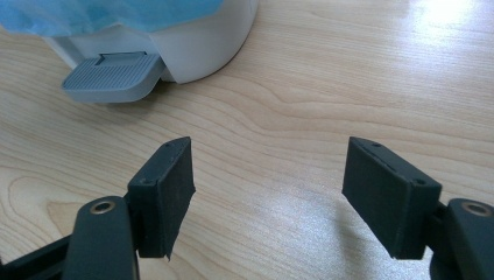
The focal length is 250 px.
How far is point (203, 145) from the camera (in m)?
0.16
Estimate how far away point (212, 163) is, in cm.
15.1
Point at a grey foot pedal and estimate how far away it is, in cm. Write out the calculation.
Location: (115, 78)
Edge pixels: (66, 77), (159, 77)
Apparent span = 159 - 66 = 93 px
True span: about 6.7 cm
Distance = focal length * true span / apparent span = 250 * 6.7 / 93 = 18.0 cm
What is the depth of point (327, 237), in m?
0.12
